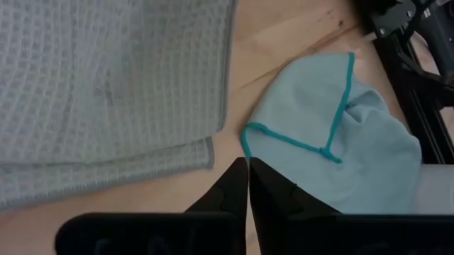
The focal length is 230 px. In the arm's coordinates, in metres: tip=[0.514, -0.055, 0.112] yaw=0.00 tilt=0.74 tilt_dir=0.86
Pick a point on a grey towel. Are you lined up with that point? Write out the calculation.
Grey towel: pixel (114, 64)
Going straight down, the gripper lands at: (176, 171)
Offset right in the image ≈ -0.058 m
Offset up in the image ≈ 0.088 m
Image right, in the arm's axes = (cos(yaw), sin(yaw)) = (cos(0.00), sin(0.00)) = (1.000, 0.000)
Image up, in the arm's axes = (-sin(yaw), cos(yaw)) = (0.000, 1.000)
Move = offset right × image right + offset up × image up = -0.058 × (1.000, 0.000) + 0.088 × (0.000, 1.000) = (-0.058, 0.088) m
New position = tip + move = (0.514, -0.055) + (-0.058, 0.088) = (0.456, 0.033) m
Distance to move = √((-0.058)² + 0.088²) = 0.105 m
Lined up (within 0.02 m)? 0.105 ≥ 0.02, so no
